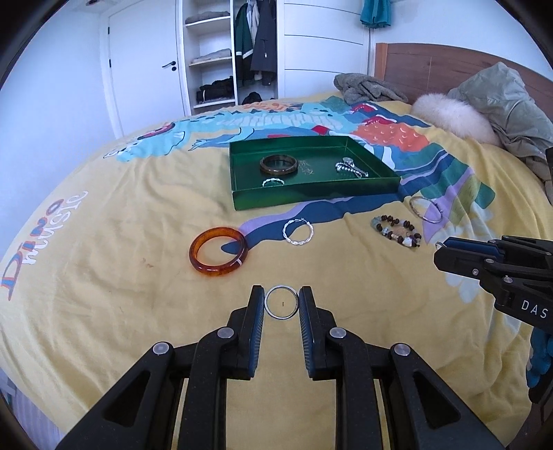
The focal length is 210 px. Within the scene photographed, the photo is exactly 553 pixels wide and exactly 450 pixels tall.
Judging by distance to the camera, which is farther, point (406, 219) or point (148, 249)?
point (406, 219)

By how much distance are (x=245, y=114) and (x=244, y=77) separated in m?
0.920

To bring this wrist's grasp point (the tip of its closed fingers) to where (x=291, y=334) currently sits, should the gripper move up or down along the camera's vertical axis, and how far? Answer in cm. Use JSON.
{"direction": "down", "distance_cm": 6.0}

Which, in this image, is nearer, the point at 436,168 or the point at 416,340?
the point at 416,340

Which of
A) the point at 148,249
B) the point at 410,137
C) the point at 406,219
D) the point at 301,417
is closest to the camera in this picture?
the point at 301,417

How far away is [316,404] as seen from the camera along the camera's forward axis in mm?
140

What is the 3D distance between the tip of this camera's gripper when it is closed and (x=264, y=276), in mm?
110

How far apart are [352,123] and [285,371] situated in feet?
2.524

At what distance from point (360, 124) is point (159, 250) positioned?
0.722m

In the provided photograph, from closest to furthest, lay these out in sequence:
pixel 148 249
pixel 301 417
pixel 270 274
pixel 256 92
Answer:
pixel 301 417 < pixel 270 274 < pixel 148 249 < pixel 256 92

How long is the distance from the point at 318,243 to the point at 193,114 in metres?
1.663

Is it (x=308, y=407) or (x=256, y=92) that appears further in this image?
(x=256, y=92)

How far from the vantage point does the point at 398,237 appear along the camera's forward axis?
0.876 ft

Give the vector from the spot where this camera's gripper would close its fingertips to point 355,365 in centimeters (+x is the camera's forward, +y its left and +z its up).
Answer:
(-7.5, -2.4, -0.6)

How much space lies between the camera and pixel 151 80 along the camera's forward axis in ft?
4.718

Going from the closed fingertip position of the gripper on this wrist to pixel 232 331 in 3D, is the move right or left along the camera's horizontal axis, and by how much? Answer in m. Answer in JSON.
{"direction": "left", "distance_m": 0.018}

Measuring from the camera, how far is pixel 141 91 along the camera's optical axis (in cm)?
148.0

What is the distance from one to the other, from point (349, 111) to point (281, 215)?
28.75 inches

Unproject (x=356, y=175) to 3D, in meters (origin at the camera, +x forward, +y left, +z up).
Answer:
(0.393, -0.148, 0.120)

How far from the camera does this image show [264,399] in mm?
143

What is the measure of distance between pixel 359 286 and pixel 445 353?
0.433 feet

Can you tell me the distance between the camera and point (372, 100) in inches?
30.01

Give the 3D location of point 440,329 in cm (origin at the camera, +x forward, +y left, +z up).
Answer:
(16.8, -17.4, -10.2)

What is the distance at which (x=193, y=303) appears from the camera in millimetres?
209

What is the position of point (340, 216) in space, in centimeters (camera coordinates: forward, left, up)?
(30.1, -8.6, 2.8)

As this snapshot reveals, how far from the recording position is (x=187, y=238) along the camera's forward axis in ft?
0.911

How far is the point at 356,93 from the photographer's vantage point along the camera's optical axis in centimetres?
77.0
